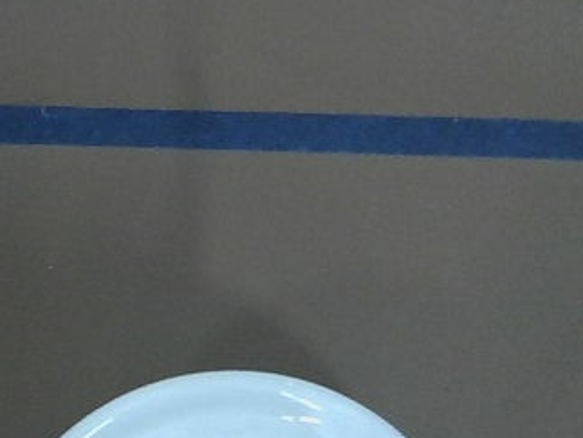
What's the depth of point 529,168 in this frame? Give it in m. ~0.214 metres.
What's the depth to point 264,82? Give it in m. ~0.210 metres.
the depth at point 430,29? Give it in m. ~0.214 metres.
